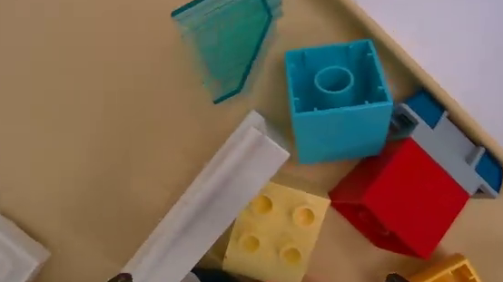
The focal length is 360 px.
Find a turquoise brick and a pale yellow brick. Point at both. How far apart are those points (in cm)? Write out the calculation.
Turquoise brick: pixel (337, 99), depth ≈ 12.0 cm
Pale yellow brick: pixel (276, 234), depth ≈ 13.6 cm
Gap across the image ≈ 5.3 cm
Depth gap = 13.6 − 12.0 = 1.6 cm
Distance = √(gap across the image² + depth gap²) = √(5.3² + 1.6²) = 5.5 cm
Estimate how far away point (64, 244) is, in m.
0.17
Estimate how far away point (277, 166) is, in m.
0.11
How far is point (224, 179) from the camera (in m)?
0.11
